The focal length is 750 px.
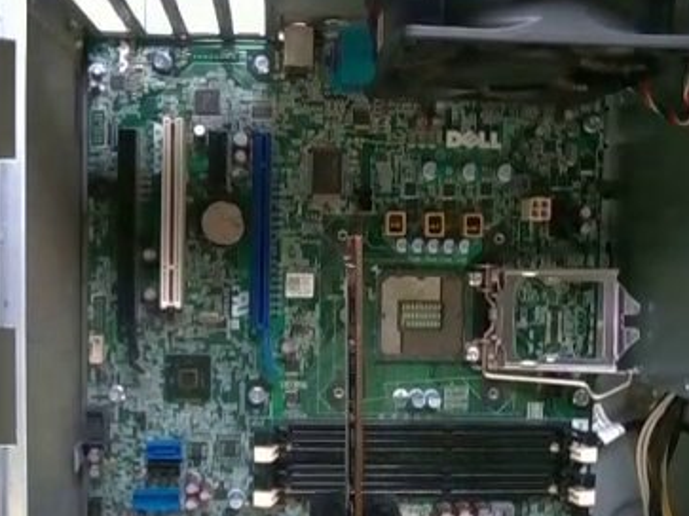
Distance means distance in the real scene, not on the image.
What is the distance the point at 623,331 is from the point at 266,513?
0.186 m

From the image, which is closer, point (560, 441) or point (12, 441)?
point (12, 441)

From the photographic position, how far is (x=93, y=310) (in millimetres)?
345

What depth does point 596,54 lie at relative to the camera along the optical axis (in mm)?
238

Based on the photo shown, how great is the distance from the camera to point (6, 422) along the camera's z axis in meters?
0.197

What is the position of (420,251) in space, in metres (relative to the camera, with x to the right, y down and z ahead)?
(0.036, -0.003, 0.360)

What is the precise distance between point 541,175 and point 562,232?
29 millimetres

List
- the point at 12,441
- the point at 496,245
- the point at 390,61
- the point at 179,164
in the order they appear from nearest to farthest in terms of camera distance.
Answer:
the point at 12,441 → the point at 390,61 → the point at 179,164 → the point at 496,245

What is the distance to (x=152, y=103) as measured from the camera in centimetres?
34.7

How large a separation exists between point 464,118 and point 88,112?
176 millimetres

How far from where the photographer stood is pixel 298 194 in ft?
1.164

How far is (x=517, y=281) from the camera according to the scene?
0.360 metres

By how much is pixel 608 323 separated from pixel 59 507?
0.256m

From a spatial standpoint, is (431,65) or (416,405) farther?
(416,405)

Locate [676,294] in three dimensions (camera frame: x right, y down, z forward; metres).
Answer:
(0.138, 0.016, 0.319)

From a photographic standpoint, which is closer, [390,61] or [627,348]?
[390,61]

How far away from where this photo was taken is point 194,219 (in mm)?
348

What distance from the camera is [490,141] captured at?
0.362 m

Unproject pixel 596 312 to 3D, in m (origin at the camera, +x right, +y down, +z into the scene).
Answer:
(0.121, 0.026, 0.366)

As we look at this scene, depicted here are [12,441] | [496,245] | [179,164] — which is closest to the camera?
[12,441]

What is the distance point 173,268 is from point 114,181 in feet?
0.165

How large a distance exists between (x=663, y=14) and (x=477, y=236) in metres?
0.146

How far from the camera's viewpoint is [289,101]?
1.160 feet
